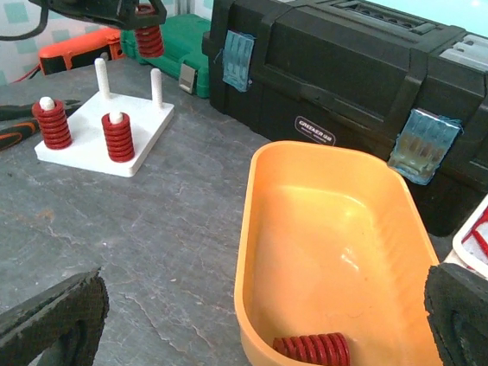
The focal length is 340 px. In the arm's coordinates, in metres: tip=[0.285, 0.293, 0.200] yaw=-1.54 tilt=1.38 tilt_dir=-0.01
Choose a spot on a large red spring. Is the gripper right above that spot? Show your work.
Large red spring: pixel (321, 349)
Where the gripper would land: below the image
Offset right in the image: about 0.072 m
Offset up in the image: about 0.056 m
Image right, in the arm's axes = (cos(yaw), sin(yaw)) = (cos(-1.54), sin(-1.54)) = (0.031, -1.000)
Image up, in the arm's axes = (-sin(yaw), cos(yaw)) = (1.000, 0.031)
Move = offset right * image right + offset up * image up = 0.072 * (0.031, -1.000) + 0.056 * (1.000, 0.031) = (0.058, -0.070) m
Target = tip + move = (0.285, 0.293) + (0.058, -0.070) = (0.343, 0.223) m
Distance to move = sqrt(0.058^2 + (-0.070)^2) = 0.091 m
Lined up (within 0.02 m)? 0.091 >= 0.02, so no
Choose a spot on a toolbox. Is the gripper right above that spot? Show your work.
Toolbox: pixel (313, 63)
Where the gripper would land: below the image
Offset right in the image: about 0.072 m
Offset up in the image: about 0.321 m
Image right, in the arm's axes = (cos(yaw), sin(yaw)) = (cos(-1.54), sin(-1.54)) = (0.031, -1.000)
Image up, in the arm's axes = (-sin(yaw), cos(yaw)) = (1.000, 0.031)
Move = offset right * image right + offset up * image up = 0.072 * (0.031, -1.000) + 0.321 * (1.000, 0.031) = (0.323, -0.062) m
Target = tip + move = (0.285, 0.293) + (0.323, -0.062) = (0.608, 0.231) m
Distance to move = sqrt(0.323^2 + (-0.062)^2) = 0.329 m
Lined up (within 0.02 m)? 0.329 >= 0.02, so no
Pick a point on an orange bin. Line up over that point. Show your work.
Orange bin: pixel (337, 255)
Where the gripper would land: below the image
Offset right in the image: about 0.111 m
Offset up in the image: about 0.163 m
Image right, in the arm's axes = (cos(yaw), sin(yaw)) = (cos(-1.54), sin(-1.54)) = (0.031, -1.000)
Image up, in the arm's axes = (-sin(yaw), cos(yaw)) = (1.000, 0.031)
Move = offset right * image right + offset up * image up = 0.111 * (0.031, -1.000) + 0.163 * (1.000, 0.031) = (0.166, -0.106) m
Target = tip + move = (0.285, 0.293) + (0.166, -0.106) = (0.451, 0.187) m
Distance to move = sqrt(0.166^2 + (-0.106)^2) = 0.197 m
Lined up to begin with (within 0.02 m)? 0.197 >= 0.02, so no
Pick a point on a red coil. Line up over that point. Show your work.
Red coil: pixel (53, 119)
Where the gripper would land: below the image
Offset right in the image: about -0.211 m
Offset up in the image: about 0.269 m
Image right, in the arm's axes = (cos(yaw), sin(yaw)) = (cos(-1.54), sin(-1.54)) = (0.031, -1.000)
Image up, in the arm's axes = (-sin(yaw), cos(yaw)) = (1.000, 0.031)
Move = offset right * image right + offset up * image up = -0.211 * (0.031, -1.000) + 0.269 * (1.000, 0.031) = (0.262, 0.219) m
Target = tip + move = (0.285, 0.293) + (0.262, 0.219) = (0.547, 0.512) m
Distance to move = sqrt(0.262^2 + 0.219^2) = 0.341 m
Lined up to begin with (within 0.02 m)? 0.341 >= 0.02, so no
